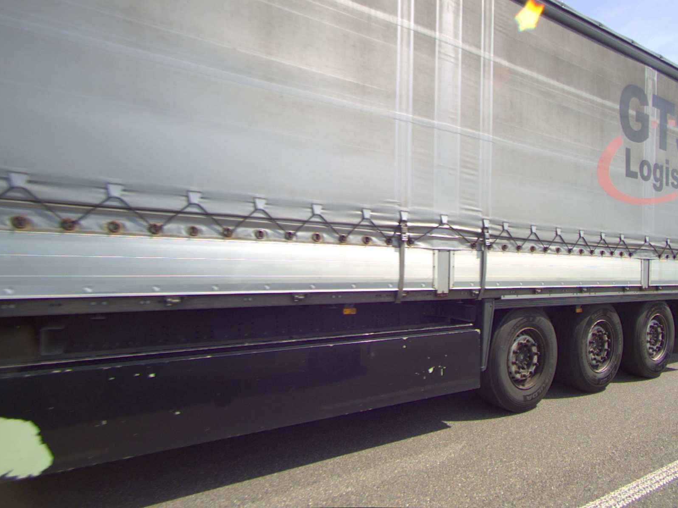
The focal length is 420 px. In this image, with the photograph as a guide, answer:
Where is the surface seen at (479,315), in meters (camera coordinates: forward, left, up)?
(4.13, -1.41, -0.60)

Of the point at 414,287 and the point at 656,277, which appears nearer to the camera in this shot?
the point at 414,287

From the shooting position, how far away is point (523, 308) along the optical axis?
439cm

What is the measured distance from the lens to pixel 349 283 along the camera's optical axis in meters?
3.03

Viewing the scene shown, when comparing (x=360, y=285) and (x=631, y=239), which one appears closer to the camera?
(x=360, y=285)

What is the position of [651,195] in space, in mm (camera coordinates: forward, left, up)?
(5068, -3947, 712)

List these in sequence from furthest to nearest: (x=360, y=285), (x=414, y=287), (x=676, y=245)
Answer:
1. (x=676, y=245)
2. (x=414, y=287)
3. (x=360, y=285)

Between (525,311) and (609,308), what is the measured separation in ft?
5.24

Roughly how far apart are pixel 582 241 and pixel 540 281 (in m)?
0.78

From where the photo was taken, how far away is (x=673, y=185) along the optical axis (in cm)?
533

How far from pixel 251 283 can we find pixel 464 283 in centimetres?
189

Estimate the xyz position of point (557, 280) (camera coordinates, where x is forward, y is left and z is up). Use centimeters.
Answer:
(429, -231, -27)

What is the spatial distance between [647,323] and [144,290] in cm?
590

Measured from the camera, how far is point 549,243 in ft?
13.5

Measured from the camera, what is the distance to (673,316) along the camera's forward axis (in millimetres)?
5776

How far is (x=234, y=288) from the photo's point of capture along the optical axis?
104 inches

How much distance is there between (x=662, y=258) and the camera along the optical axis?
5234mm

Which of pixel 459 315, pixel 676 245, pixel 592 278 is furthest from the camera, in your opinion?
pixel 676 245

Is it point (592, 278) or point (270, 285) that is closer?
point (270, 285)

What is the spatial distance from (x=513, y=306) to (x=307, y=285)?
2766 millimetres

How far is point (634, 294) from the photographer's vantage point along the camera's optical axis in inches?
182

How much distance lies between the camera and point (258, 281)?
2799mm

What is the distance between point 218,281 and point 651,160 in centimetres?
545
